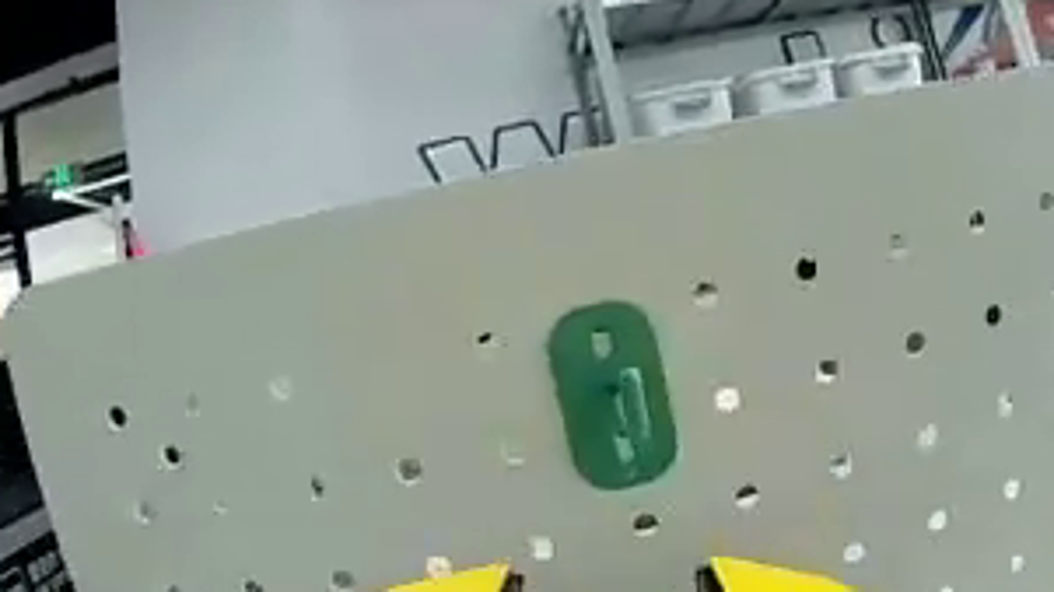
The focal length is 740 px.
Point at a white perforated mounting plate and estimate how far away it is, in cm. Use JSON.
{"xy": [1052, 369], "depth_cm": 17.8}
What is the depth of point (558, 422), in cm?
16.8
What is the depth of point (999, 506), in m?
0.175
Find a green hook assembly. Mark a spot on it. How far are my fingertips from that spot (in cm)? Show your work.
Where the fingertips would meet: at (584, 505), depth: about 12.4 cm
Green hook assembly: at (614, 394), depth: about 16.8 cm
Forward = object depth - fingertip depth = 16.8 - 12.4 = 4.4 cm
Right of the fingertips: about 0.6 cm
Down from the fingertips: about -1.0 cm
Distance = sqrt(forward^2 + right^2 + down^2) = sqrt(4.4^2 + 0.6^2 + (-1.0)^2) = 4.6 cm
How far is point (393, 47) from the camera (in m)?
2.655
